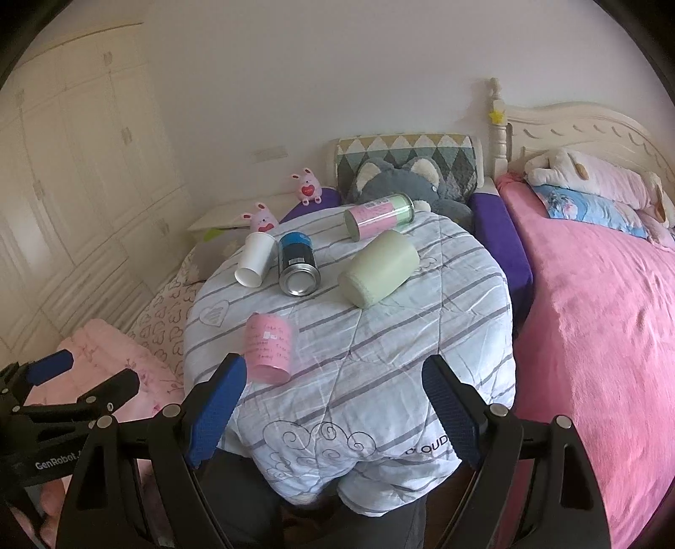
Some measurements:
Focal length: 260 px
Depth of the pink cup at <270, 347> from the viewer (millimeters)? 277 millimeters.
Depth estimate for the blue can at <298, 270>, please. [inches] 15.0 inches.
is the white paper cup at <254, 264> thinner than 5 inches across Yes.
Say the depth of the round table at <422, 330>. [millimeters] 310 millimeters.
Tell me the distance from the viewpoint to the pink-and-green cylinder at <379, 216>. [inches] 18.6 inches.
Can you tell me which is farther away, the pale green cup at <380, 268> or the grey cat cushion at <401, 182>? The grey cat cushion.
